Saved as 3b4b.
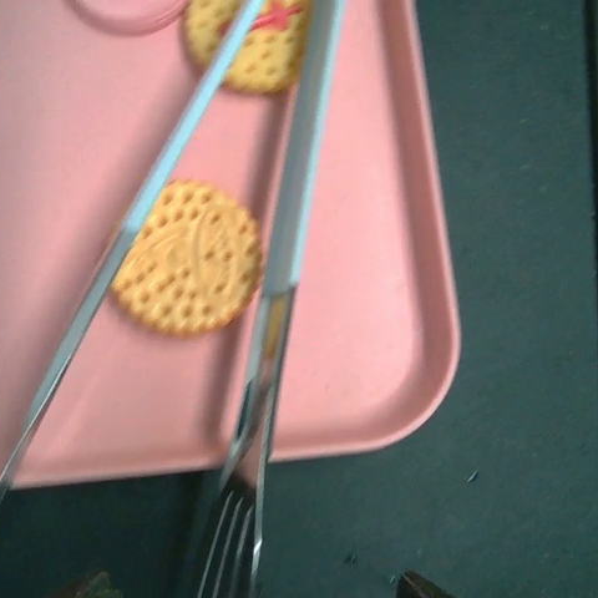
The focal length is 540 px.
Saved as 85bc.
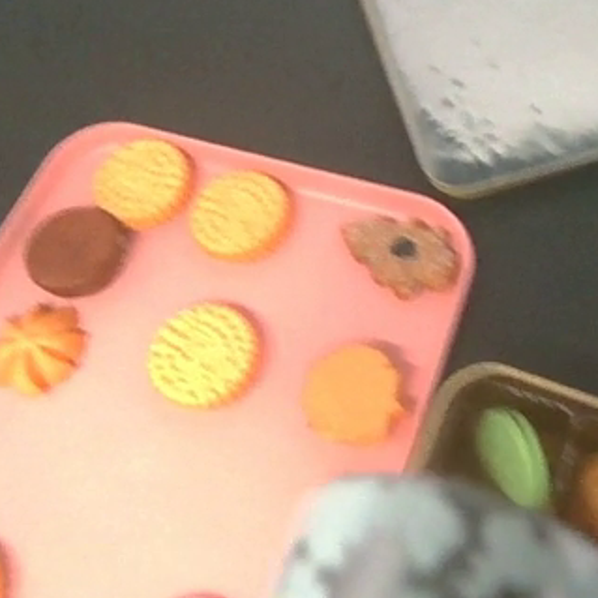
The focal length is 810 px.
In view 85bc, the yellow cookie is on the left.
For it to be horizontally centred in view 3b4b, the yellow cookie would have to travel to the right.
